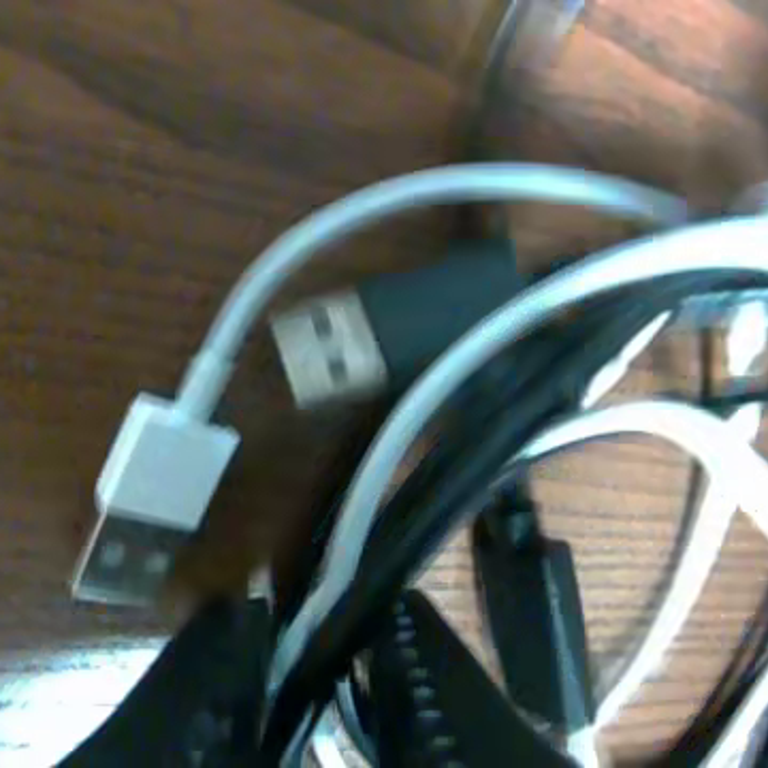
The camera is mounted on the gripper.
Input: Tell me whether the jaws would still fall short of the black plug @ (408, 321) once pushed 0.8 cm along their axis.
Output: Yes.
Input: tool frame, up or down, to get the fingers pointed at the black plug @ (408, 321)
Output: Up.
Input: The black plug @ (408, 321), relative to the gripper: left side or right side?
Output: Right.
